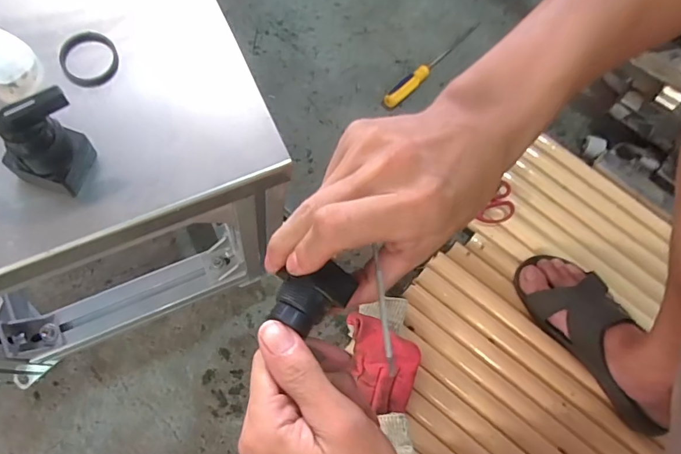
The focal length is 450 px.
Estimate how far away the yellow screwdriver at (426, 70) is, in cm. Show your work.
Opposite edges: (384, 107), (478, 22)
Real size across the line of sight ~ 20.2 cm
Size in pixels = sqrt((478 - 384)**2 + (107 - 22)**2) = 127 px
Distance from the camera = focal length * real size / size in pixels = 450 * 20.2 / 127 = 71.6 cm
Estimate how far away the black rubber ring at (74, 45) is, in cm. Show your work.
Opposite edges: (58, 59), (119, 59)
Real size across the line of sight ~ 3.7 cm
Size in pixels = 119 - 58 = 61 px
Distance from the camera = focal length * real size / size in pixels = 450 * 3.7 / 61 = 27.3 cm
